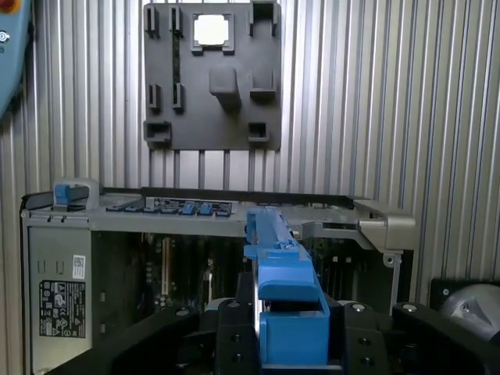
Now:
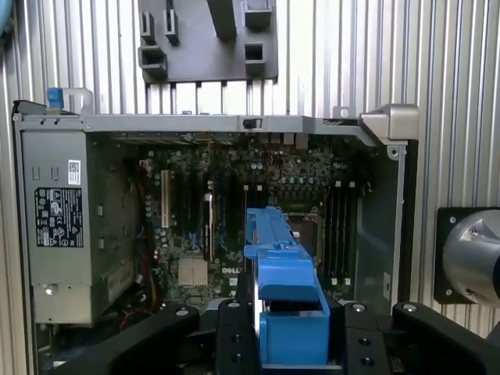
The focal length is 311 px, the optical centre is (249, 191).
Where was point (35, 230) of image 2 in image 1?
[38, 320]
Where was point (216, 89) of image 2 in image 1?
[219, 156]
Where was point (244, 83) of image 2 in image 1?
[246, 152]
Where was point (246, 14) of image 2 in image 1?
[251, 92]
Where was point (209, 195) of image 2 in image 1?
[209, 274]
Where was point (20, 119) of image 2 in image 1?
[28, 216]
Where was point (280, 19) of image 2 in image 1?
[285, 92]
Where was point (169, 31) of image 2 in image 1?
[175, 104]
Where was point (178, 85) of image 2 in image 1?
[182, 152]
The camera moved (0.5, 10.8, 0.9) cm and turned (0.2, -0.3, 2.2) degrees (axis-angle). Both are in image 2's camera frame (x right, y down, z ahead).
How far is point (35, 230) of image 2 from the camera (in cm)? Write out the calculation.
Match in image 1: (38, 320)
Lens distortion: small
Without the rotation = (38, 320) rotated by (-0.2, 0.3, -2.2) degrees = (45, 329)
Disparity in y = 329 - 230 = 99 px
Pixels from centre = 329 - 191 = 138 px
Depth = (focal length * move down - pixels from centre * move ahead) / disparity = (311 * 10.8 - 138 * 0.9) / 99 = (3358.8 - 124.2) / 99 = 3234.6 / 99 = 32.7 cm
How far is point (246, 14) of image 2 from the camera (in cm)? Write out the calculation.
Match in image 1: (251, 92)
Lens distortion: small
Without the rotation = (251, 92) rotated by (-0.2, 0.3, -2.2) degrees = (249, 93)
Disparity in y = 93 - 14 = 79 px
Pixels from centre = 93 - 191 = -98 px
Depth = (focal length * move down - pixels from centre * move ahead) / disparity = (311 * 10.8 - (-98) * 0.9) / 79 = (3358.8 - (-88.2)) / 79 = 3447 / 79 = 43.6 cm
